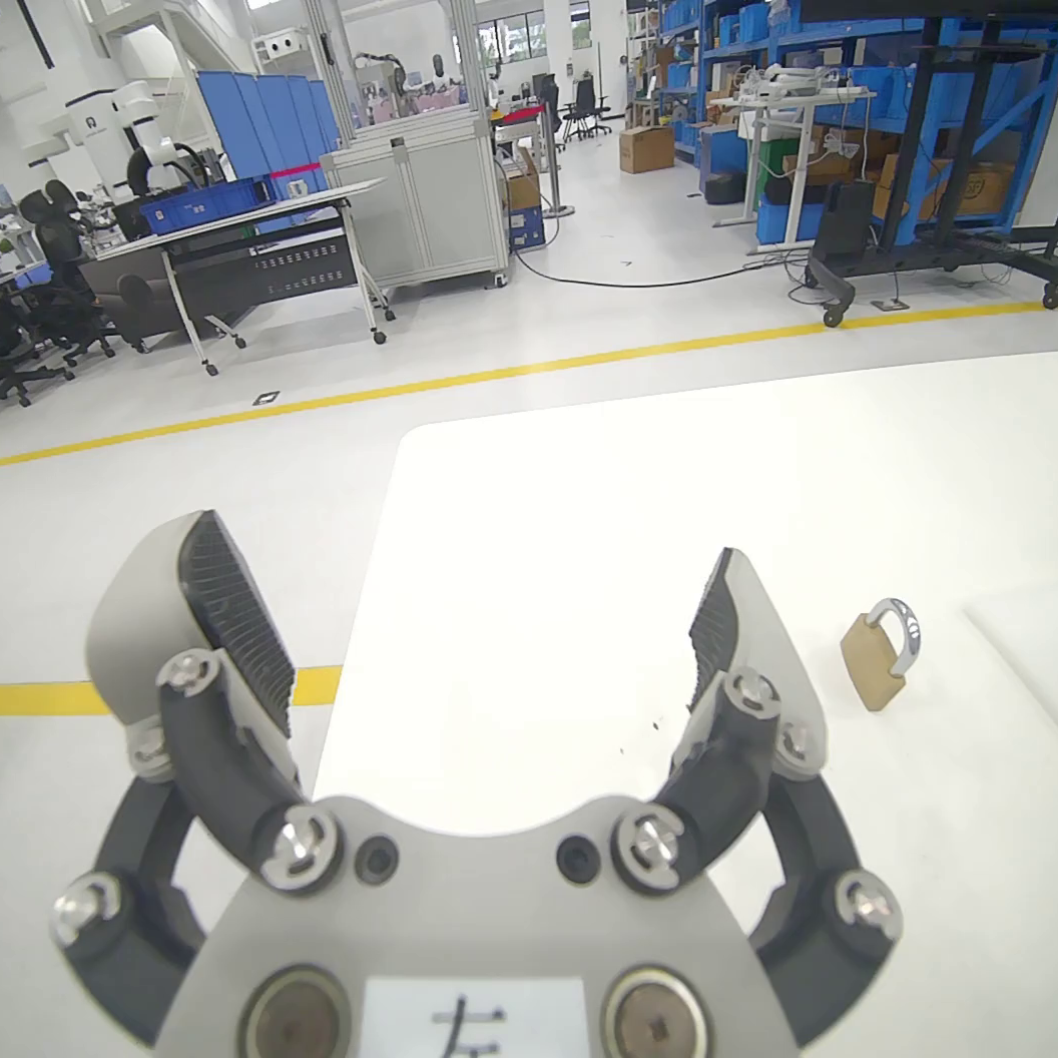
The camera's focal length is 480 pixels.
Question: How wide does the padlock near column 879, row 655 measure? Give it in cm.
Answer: Close to 3.7 centimetres.

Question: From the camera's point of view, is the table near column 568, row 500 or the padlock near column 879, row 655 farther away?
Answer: I'd go with the table.

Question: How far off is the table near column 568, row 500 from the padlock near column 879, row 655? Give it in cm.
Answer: My estimate is 24.0 centimetres.

